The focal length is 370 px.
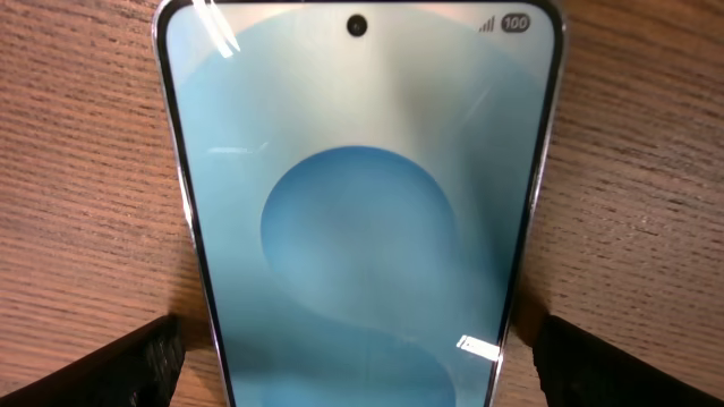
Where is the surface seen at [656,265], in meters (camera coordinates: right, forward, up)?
(0.072, 0.088, -0.015)

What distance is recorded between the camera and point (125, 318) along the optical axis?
95mm

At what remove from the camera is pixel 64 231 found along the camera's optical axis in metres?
0.085

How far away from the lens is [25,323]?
0.096m

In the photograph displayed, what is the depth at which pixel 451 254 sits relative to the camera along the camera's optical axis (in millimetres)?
80

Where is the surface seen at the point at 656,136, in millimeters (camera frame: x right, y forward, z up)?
(62, 76, 14)

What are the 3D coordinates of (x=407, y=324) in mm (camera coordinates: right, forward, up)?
(11, 87, -29)

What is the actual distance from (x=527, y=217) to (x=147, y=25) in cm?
8.4

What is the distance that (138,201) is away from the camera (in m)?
0.082

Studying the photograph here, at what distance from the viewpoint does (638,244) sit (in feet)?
0.283

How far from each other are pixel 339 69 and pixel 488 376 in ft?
0.274

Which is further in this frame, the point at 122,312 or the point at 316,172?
the point at 122,312

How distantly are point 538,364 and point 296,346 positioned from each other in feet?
0.207

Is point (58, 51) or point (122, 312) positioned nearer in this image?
point (58, 51)

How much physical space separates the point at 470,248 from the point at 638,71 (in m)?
0.048

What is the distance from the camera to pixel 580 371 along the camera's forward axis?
0.253 feet

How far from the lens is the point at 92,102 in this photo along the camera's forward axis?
0.074 metres

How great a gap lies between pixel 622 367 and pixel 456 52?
64 millimetres

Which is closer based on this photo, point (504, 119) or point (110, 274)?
point (504, 119)

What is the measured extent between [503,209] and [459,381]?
0.160 feet

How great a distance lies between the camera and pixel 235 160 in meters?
0.072
